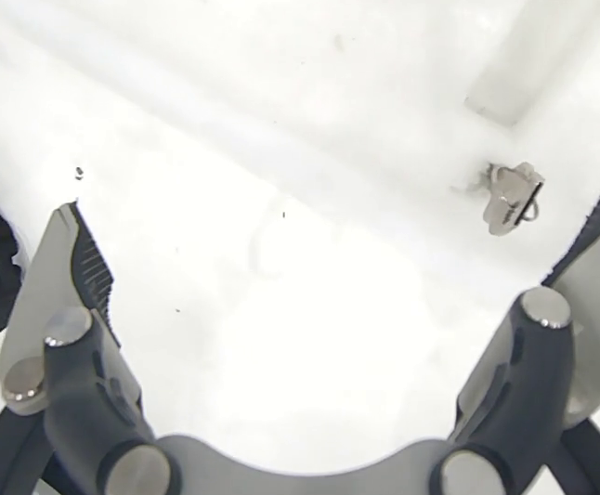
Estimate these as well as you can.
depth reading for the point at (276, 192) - 23 cm.
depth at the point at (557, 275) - 9 cm.
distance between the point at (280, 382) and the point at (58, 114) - 21 cm.
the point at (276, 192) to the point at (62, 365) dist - 16 cm.
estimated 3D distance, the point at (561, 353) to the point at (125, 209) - 25 cm.
